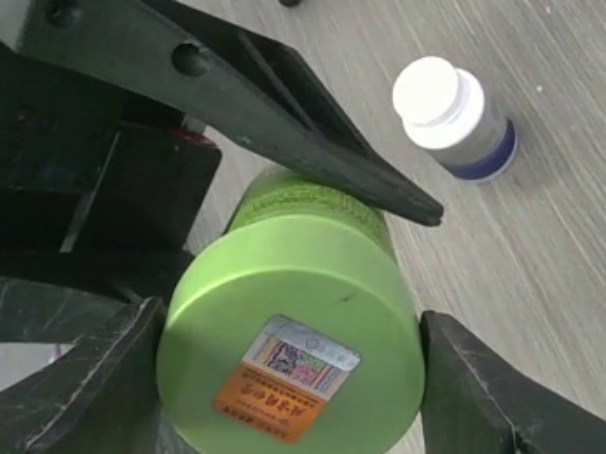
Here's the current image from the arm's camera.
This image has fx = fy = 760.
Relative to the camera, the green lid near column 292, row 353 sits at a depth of 131 millimetres.
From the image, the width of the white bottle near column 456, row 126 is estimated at 45 millimetres.
